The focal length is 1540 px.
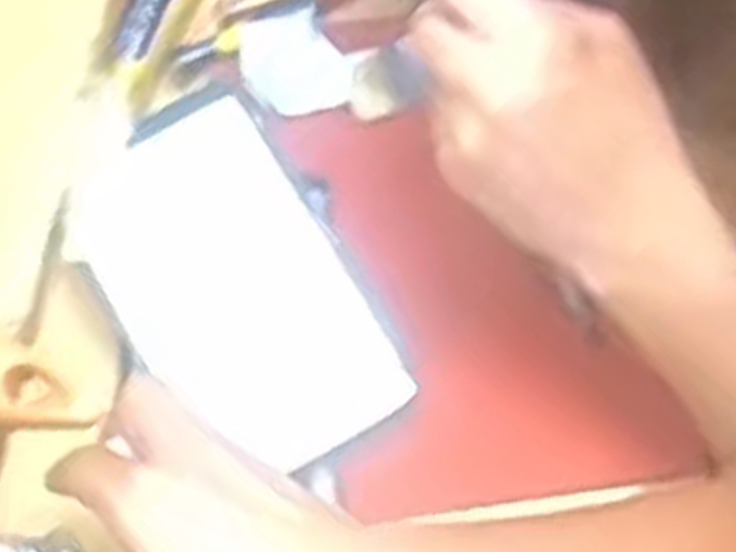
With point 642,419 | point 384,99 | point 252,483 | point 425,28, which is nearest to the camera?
point 252,483

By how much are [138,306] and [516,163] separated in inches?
8.13

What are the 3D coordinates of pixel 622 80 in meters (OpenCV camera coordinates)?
(0.093, -0.071, 0.580)

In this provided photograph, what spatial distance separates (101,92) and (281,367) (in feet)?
1.22

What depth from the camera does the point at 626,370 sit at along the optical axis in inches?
26.79

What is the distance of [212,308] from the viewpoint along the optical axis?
2.318 ft

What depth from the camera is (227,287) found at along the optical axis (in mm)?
709

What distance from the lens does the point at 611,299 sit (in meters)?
0.63

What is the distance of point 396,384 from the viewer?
27.13 inches

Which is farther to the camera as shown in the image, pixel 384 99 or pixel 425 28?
pixel 384 99

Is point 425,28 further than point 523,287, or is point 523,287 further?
point 523,287

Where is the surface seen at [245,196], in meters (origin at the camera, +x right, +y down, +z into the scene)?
(-0.058, -0.037, 0.719)

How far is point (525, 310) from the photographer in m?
0.70

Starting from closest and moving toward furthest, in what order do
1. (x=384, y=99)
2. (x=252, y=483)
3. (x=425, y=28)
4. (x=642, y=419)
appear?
(x=252, y=483)
(x=425, y=28)
(x=642, y=419)
(x=384, y=99)

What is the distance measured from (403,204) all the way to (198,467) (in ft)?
0.75

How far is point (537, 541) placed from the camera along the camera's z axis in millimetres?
464

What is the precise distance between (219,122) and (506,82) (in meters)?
0.20

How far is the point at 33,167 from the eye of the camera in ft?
1.08

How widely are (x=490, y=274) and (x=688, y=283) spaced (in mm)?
118

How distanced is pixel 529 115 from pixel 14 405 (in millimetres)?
315

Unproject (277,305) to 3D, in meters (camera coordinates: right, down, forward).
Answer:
(-0.041, 0.013, 0.705)

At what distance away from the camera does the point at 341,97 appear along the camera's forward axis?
2.454 feet

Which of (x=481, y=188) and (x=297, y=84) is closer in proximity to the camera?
(x=481, y=188)
